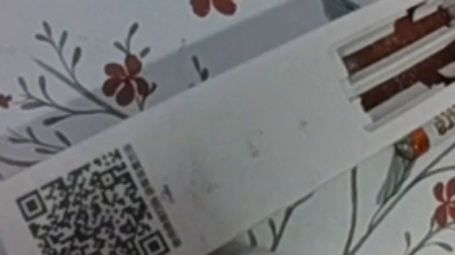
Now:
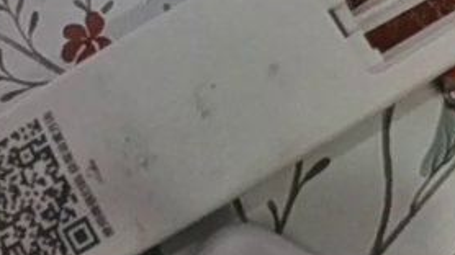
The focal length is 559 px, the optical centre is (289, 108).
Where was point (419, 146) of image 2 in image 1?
[376, 181]
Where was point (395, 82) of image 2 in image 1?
[380, 139]
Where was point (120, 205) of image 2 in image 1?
[187, 221]
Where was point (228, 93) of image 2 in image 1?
[270, 140]
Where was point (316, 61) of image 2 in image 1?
[331, 120]
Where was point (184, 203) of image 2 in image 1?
[236, 221]
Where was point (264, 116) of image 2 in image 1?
[295, 158]
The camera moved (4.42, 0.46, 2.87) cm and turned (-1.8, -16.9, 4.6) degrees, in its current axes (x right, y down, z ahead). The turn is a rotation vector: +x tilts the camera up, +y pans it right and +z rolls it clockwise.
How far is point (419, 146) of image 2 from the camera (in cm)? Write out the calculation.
Match in image 1: (376, 181)
Lens distortion: small
Without the rotation = (376, 181) rotated by (1.8, 16.9, -4.6) degrees = (563, 154)
Shift in x = 563 − 419 = 144 px
Pixels from centre = 563 − 289 = 274 px
Depth = (focal length × move right − pixels from centre × move ahead) / shift = (559 × 4.42 − 274 × 2.87) / 144 = (2470.78 − 786.38) / 144 = 1684.4 / 144 = 11.7 cm
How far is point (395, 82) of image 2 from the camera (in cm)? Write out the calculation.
Match in image 1: (380, 139)
Lens distortion: small
Without the rotation = (380, 139) rotated by (1.8, 16.9, -4.6) degrees = (565, 108)
Shift in x = 565 − 395 = 170 px
Pixels from centre = 565 − 289 = 276 px
Depth = (focal length × move right − pixels from centre × move ahead) / shift = (559 × 4.42 − 276 × 2.87) / 170 = (2470.78 − 792.12) / 170 = 1678.66 / 170 = 9.9 cm
